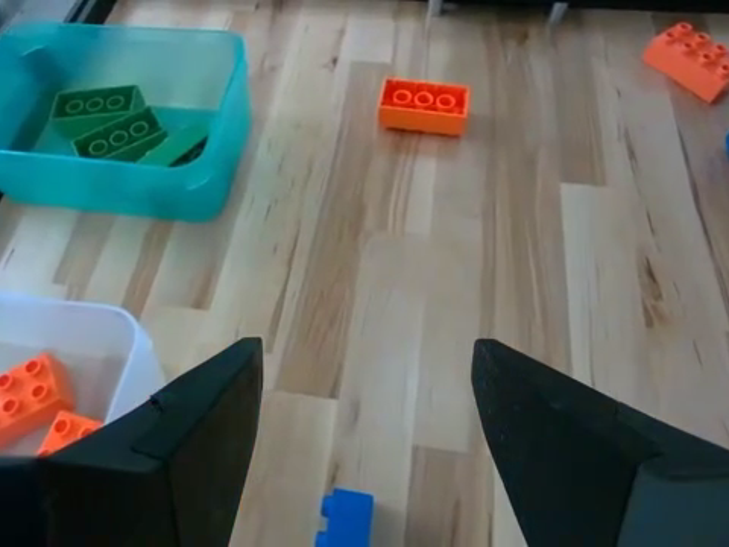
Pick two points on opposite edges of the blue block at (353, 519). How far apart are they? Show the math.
Real size ~ 2.2 cm
Opposite edges: (323, 517), (371, 521)
Size in pixels = sqrt((371 - 323)**2 + (521 - 517)**2) = 48 px
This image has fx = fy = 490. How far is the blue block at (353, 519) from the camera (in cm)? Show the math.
Distance from the camera = focal length * real size / size in pixels = 490 * 2.2 / 48 = 22.5 cm
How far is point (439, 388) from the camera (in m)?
0.284
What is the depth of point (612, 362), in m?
0.284
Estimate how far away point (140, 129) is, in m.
0.367
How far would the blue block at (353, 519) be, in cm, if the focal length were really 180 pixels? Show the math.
Distance from the camera = focal length * real size / size in pixels = 180 * 2.2 / 48 = 8.3 cm
